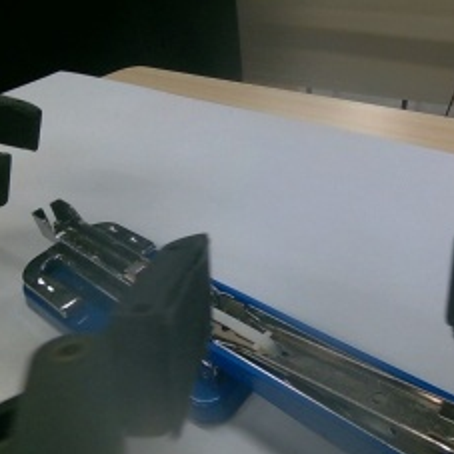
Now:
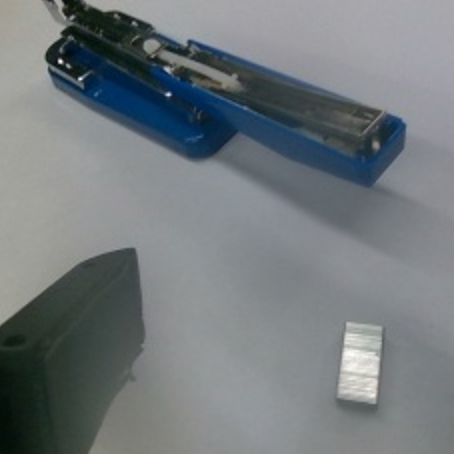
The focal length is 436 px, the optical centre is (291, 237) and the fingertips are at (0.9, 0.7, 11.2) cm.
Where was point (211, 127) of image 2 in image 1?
[228, 385]
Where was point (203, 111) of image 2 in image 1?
[219, 366]
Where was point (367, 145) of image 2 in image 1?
out of view
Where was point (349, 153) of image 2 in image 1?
out of view
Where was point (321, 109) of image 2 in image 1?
[391, 397]
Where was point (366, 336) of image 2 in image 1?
out of view
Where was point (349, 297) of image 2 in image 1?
out of view
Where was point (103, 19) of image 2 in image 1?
[98, 236]
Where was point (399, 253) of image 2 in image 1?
out of view
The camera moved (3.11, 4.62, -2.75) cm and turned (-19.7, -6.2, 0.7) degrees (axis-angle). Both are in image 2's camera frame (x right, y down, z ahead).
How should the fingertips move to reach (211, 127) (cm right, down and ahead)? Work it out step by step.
Same point in image 1: (228, 385)
Lens distortion: small
With the camera's turn undone = (228, 385) rotated by (19.7, 6.2, -0.7) degrees = (279, 229)
Parallax in y = 229 - 127 = 102 px
Pixels from centre = 229 - 237 = -8 px
Depth = (focal length * move down - pixels from centre * move ahead) / parallax = (436 * 4.62 - (-8) * (-2.75)) / 102 = (2014.32 - 22) / 102 = 1992.32 / 102 = 19.5 cm
Right of the camera = (x - centre x) * depth / focal length = (211 - 291) * 19.5 / 436 = -3.6 cm
Down from the camera = (y - centre y) * depth / focal length = (127 - 237) * 19.5 / 436 = -4.9 cm
From the fingertips = (right, down, depth) - fingertips = (-3.6, -4.9, 19.5) - (0.9, 0.7, 11.2) = (-4.5, -5.6, 8.3) cm
Between the fingers? no
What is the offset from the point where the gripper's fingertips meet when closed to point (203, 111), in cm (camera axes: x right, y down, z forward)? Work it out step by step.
Same point in image 1: (219, 366)
Lens distortion: small
With the camera's turn undone = (219, 366) rotated by (19.7, 6.2, -0.7) degrees = (270, 212)
Parallax in y = 212 - 111 = 101 px
Pixels from centre = 212 - 237 = -25 px
Depth = (focal length * move down - pixels from centre * move ahead) / parallax = (436 * 4.62 - (-25) * (-2.75)) / 101 = (2014.32 - 68.75) / 101 = 1945.57 / 101 = 19.3 cm
Right of the camera = (x - centre x) * depth / focal length = (203 - 291) * 19.3 / 436 = -3.9 cm
Down from the camera = (y - centre y) * depth / focal length = (111 - 237) * 19.3 / 436 = -5.6 cm
From the fingertips = (right, down, depth) - fingertips = (-3.9, -5.6, 19.3) - (0.9, 0.7, 11.2) = (-4.8, -6.3, 8.1) cm
Between the fingers? no
